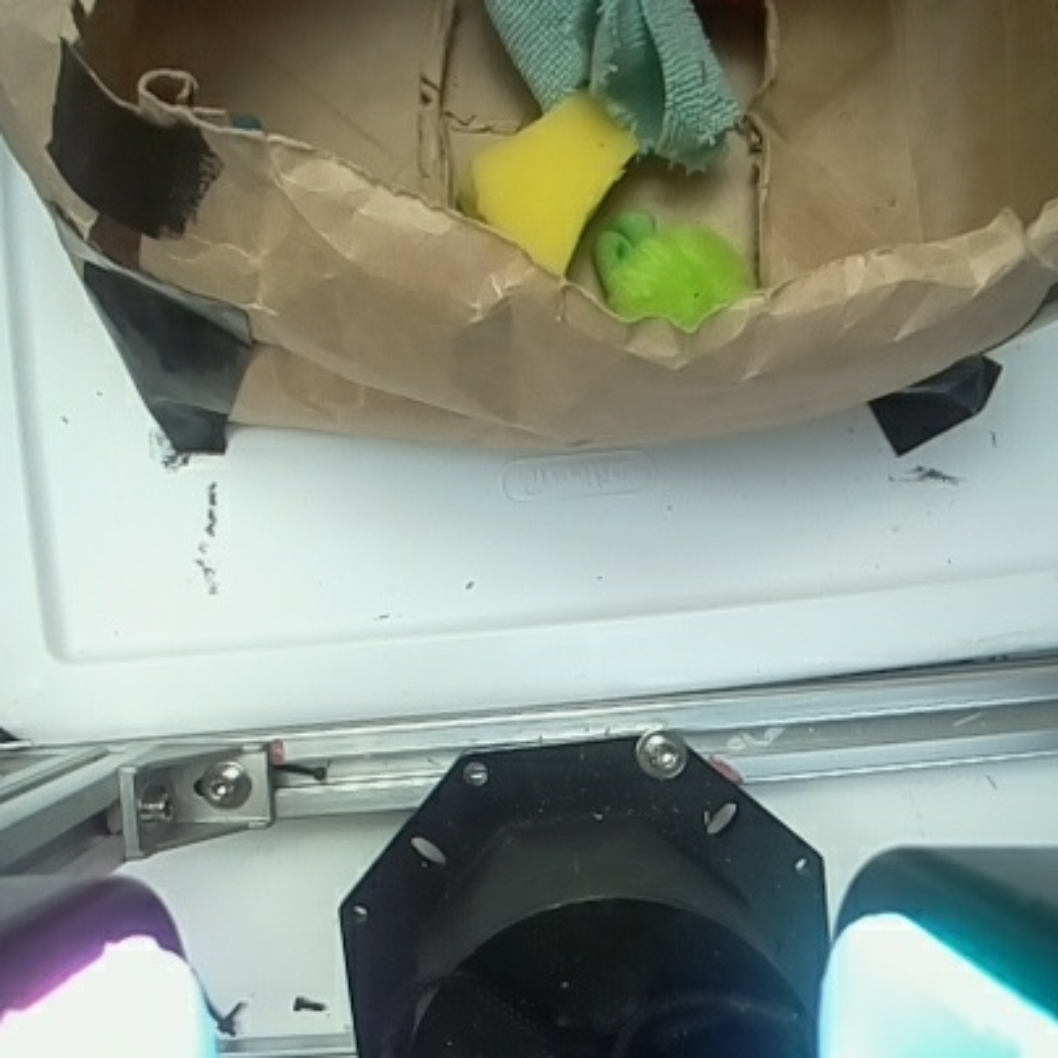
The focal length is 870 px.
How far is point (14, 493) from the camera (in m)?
0.295
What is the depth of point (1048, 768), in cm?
28.1
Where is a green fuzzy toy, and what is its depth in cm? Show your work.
Position in the image: (676, 268)
Endpoints: (593, 261), (753, 286)
Size in pixels = sqrt((753 - 593)^2 + (286 - 261)^2) = 162 px
Real size ≈ 5.2 cm
Distance = focal length * real size / size in pixels = 870 * 5.2 / 162 = 27.9 cm
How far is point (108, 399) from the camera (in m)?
0.295
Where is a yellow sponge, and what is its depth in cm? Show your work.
Position in the image: (546, 176)
Endpoints: (498, 142), (600, 201)
Size in pixels = sqrt((600 - 498)^2 + (201 - 142)^2) = 118 px
Real size ≈ 3.6 cm
Distance = focal length * real size / size in pixels = 870 * 3.6 / 118 = 26.5 cm
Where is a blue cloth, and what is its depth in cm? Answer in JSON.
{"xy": [627, 56], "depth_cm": 23.7}
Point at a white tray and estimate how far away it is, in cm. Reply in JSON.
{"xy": [551, 551], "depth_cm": 28.8}
